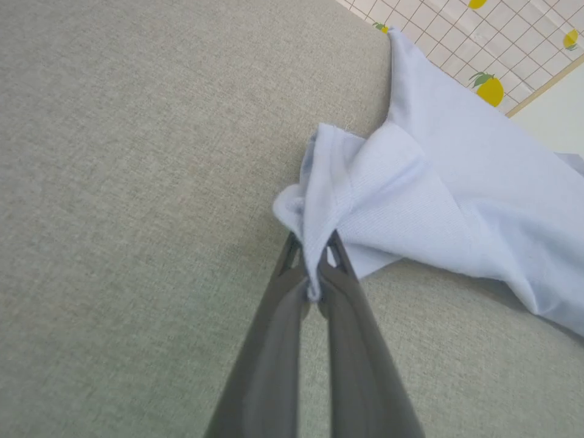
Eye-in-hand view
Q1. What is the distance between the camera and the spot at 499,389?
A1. 0.178 meters

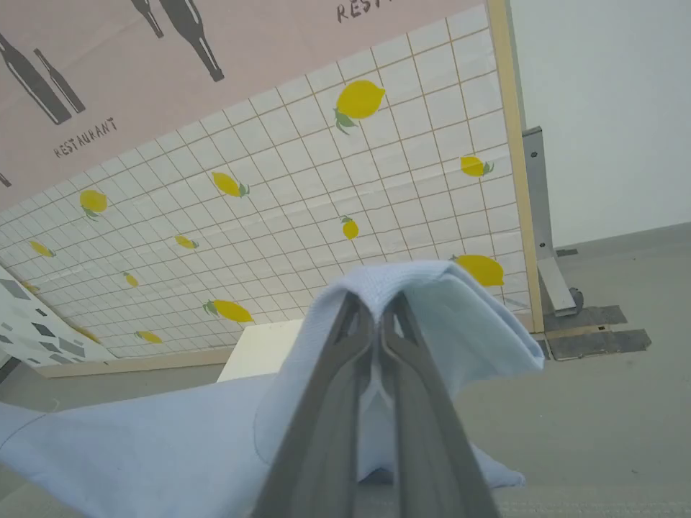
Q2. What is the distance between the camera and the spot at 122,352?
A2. 1.147 meters

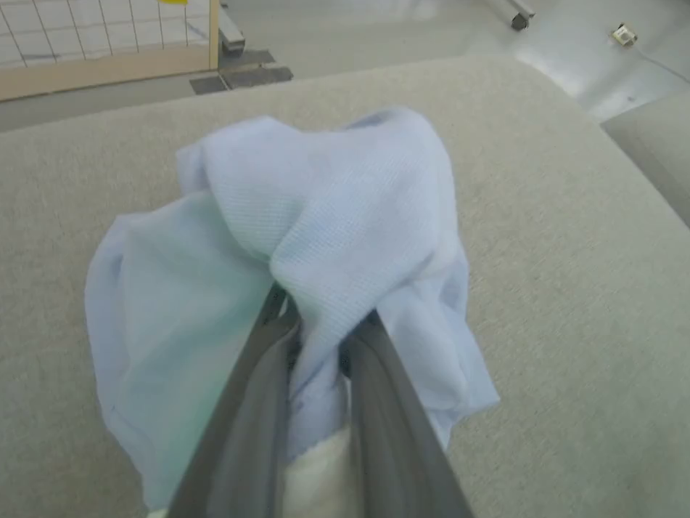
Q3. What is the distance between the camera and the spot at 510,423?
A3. 0.230 meters

